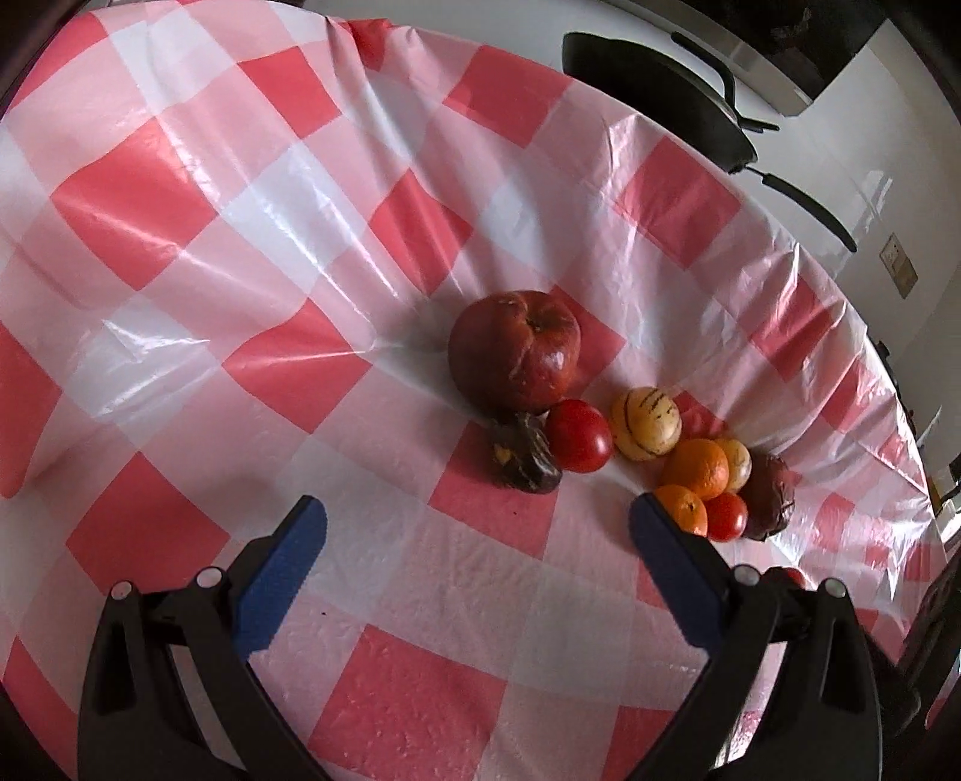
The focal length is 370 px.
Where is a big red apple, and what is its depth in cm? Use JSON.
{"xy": [515, 345], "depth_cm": 16.2}
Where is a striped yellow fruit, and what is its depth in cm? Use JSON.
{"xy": [645, 416], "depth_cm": 19.3}
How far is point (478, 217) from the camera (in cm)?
18.8
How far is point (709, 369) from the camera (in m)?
0.200
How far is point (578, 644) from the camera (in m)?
0.126
